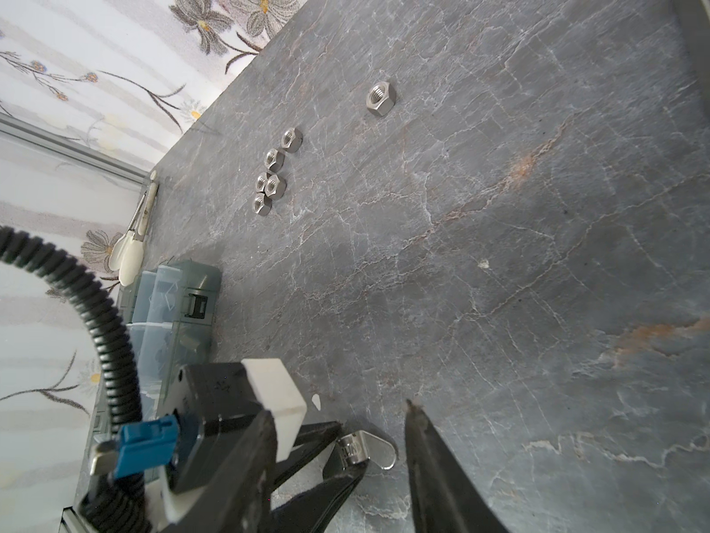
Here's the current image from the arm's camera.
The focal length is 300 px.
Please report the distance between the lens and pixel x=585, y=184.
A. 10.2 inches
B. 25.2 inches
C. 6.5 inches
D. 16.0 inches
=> C.
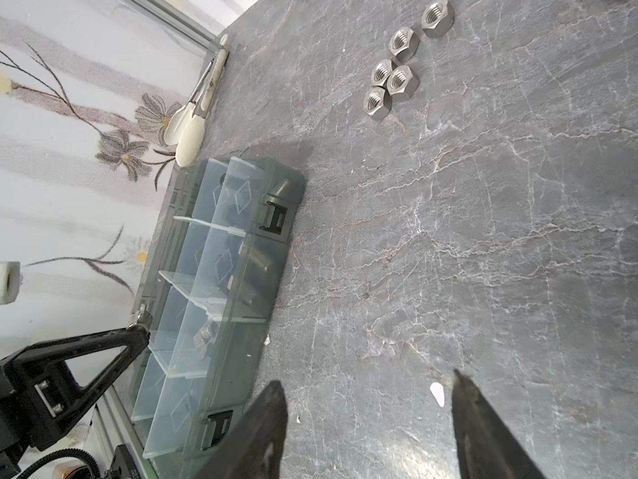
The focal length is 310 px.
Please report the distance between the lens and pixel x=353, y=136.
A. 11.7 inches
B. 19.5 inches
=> A.
